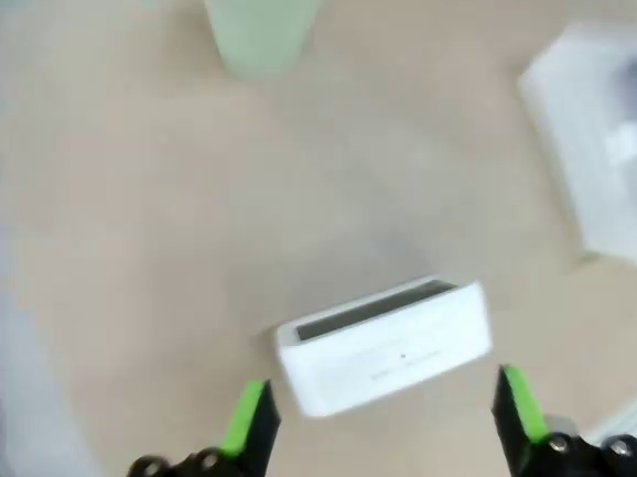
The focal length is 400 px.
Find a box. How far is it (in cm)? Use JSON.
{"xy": [385, 344], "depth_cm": 23.3}
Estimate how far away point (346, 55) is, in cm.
29.8
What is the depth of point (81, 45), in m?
0.24
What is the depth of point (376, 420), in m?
0.31
